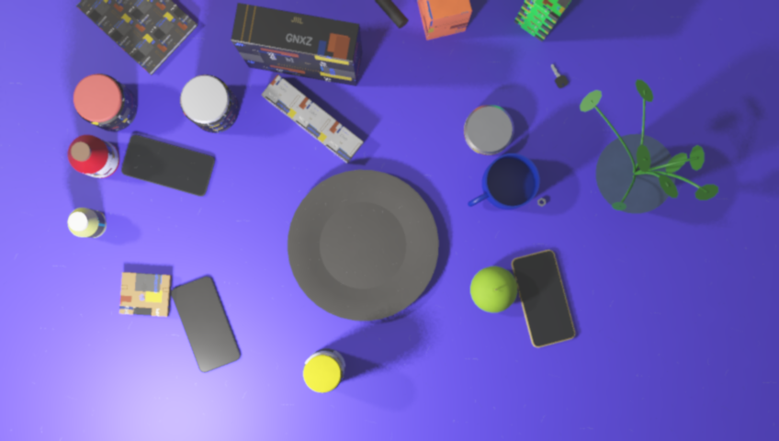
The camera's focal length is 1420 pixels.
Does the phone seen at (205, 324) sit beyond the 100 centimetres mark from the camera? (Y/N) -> Y
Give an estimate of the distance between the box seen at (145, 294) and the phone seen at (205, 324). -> 11 centimetres
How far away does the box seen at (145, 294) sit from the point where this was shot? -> 242 centimetres
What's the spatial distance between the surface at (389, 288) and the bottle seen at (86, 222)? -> 52 centimetres
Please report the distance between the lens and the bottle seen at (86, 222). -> 234 centimetres
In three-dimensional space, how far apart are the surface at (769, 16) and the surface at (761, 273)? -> 45 centimetres
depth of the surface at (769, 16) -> 247 centimetres
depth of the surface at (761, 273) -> 246 centimetres
